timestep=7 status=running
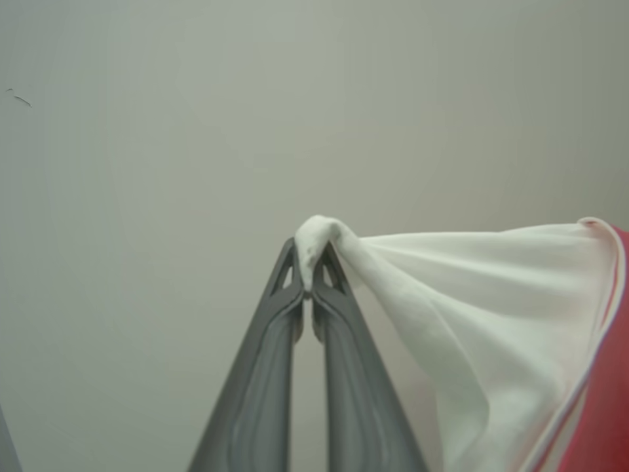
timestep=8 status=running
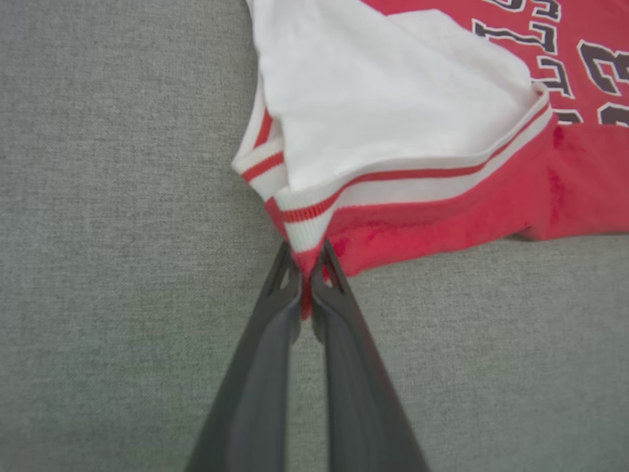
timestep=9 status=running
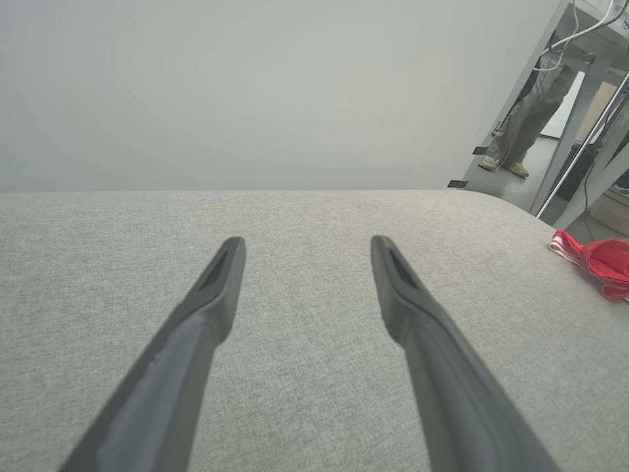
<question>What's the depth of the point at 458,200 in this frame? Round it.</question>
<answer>about 21 inches</answer>
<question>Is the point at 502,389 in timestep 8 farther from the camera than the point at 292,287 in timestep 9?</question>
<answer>no</answer>
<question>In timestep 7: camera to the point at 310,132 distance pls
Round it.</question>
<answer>about 18 inches</answer>
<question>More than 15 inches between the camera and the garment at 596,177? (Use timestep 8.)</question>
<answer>no</answer>
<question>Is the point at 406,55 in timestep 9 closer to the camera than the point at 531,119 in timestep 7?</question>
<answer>no</answer>
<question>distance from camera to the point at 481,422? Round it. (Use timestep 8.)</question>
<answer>about 6 inches</answer>
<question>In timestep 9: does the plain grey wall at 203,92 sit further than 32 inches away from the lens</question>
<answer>no</answer>
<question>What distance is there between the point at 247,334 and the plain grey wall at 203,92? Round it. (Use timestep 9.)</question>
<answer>about 16 inches</answer>
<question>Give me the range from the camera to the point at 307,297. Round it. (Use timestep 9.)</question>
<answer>about 9 inches</answer>
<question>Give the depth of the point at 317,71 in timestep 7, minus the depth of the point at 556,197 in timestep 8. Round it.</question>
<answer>11 inches</answer>
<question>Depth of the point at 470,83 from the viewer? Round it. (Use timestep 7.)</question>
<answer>about 18 inches</answer>
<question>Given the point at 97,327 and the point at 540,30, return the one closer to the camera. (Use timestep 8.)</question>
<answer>the point at 97,327</answer>
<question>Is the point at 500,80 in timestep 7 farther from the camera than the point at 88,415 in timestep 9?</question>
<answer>yes</answer>
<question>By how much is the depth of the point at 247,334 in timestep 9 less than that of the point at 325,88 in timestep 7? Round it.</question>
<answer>10 inches</answer>
